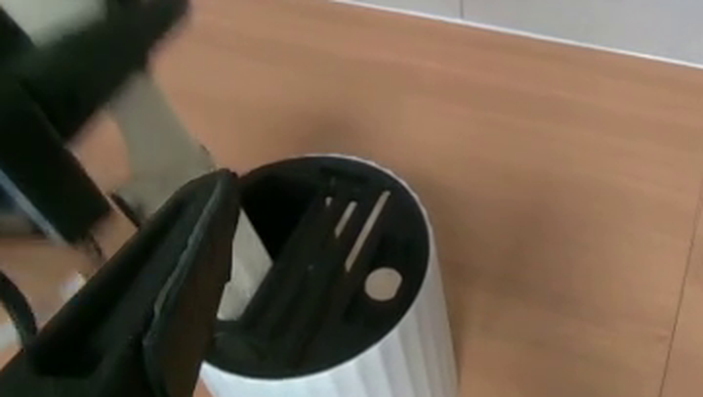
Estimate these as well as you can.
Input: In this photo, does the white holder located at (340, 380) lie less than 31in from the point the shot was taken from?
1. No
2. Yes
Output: 2
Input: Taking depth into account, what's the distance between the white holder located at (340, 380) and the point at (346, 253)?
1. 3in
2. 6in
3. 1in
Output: 1
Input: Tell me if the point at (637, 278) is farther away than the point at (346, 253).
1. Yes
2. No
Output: 1
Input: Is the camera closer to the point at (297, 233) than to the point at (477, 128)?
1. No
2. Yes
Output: 2
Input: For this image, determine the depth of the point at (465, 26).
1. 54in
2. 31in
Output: 2
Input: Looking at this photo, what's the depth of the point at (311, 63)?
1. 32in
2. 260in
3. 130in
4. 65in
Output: 1
